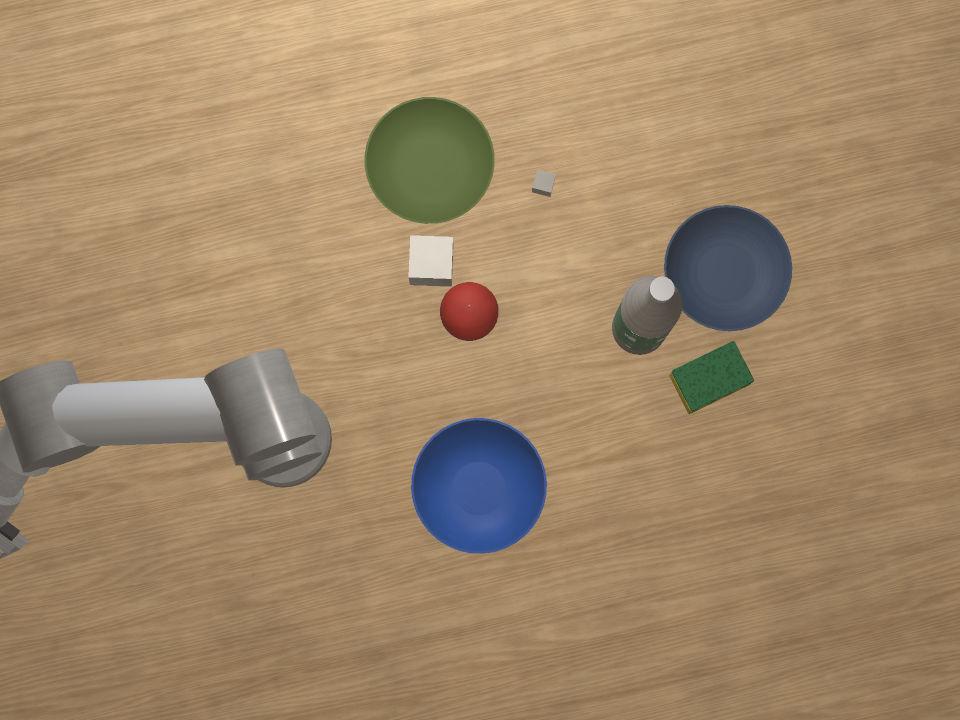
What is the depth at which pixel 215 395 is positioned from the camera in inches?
82.36

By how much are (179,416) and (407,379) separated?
1.489 feet

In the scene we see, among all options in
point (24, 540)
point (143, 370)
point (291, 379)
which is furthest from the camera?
point (143, 370)

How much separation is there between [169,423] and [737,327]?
2.636ft

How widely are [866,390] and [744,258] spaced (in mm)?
247

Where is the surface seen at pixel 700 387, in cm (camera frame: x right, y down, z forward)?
(29.9, 3.7, 244.8)

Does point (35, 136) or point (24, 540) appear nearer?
point (24, 540)

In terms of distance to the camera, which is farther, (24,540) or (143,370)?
(143,370)

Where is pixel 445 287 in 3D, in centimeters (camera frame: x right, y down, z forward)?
(-4.8, -10.1, 250.5)

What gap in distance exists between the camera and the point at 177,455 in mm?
2470

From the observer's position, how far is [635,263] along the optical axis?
2.511 metres

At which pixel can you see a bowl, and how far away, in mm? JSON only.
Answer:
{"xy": [729, 267], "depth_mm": 2507}

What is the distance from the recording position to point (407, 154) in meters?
2.527

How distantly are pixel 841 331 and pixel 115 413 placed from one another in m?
1.004

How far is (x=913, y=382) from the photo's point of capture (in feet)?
8.168

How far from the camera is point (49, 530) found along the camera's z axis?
2455mm

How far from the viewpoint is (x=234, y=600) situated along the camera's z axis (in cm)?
244.3

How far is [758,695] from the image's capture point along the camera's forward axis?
95.63 inches
